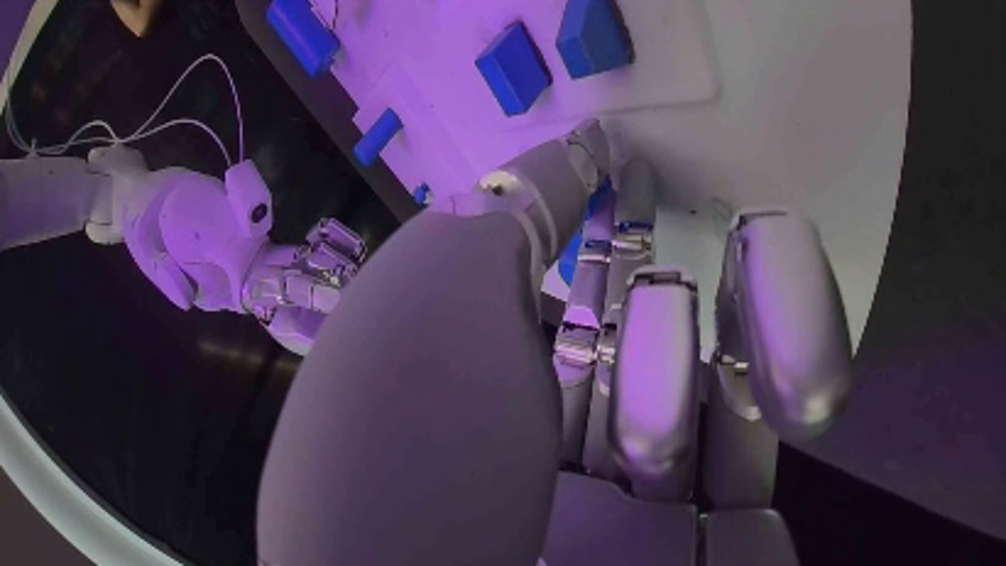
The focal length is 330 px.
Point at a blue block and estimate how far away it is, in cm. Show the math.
Pixel: (515, 72)
Edge pixels: (496, 40), (532, 98)
Size in pixels = sqrt((532 - 496)**2 + (98 - 40)**2) = 68 px
Actual size ~ 2.1 cm
Depth = focal length * actual size / size in pixels = 330 * 2.1 / 68 = 10.2 cm
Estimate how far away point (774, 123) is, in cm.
7.9
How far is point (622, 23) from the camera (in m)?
0.084
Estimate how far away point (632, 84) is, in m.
0.098
